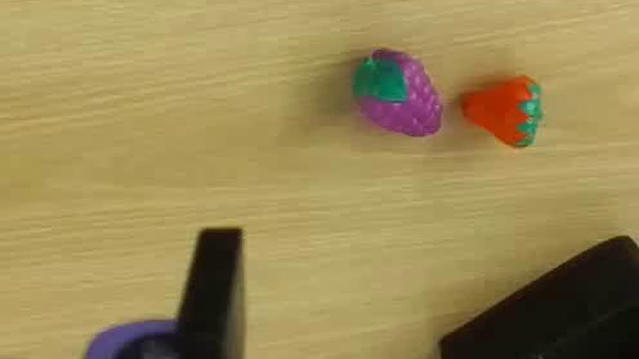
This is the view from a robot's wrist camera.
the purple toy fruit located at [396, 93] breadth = 5.9 centimeters
